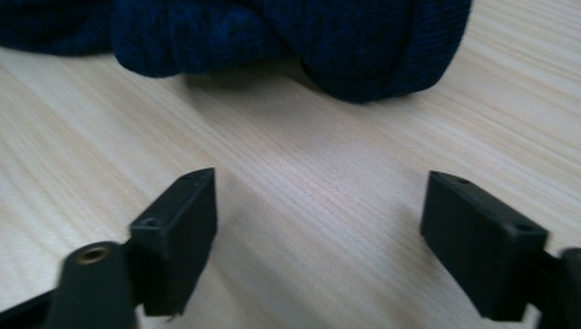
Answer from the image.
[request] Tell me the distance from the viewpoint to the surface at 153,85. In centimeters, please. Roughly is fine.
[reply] Approximately 14 cm
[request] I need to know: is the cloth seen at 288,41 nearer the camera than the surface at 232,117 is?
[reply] Yes
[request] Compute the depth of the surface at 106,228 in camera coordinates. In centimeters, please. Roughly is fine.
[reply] Approximately 11 cm
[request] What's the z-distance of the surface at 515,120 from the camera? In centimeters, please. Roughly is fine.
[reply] Approximately 13 cm
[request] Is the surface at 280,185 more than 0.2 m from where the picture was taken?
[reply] No
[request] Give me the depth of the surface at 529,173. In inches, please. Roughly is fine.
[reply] Approximately 5 in
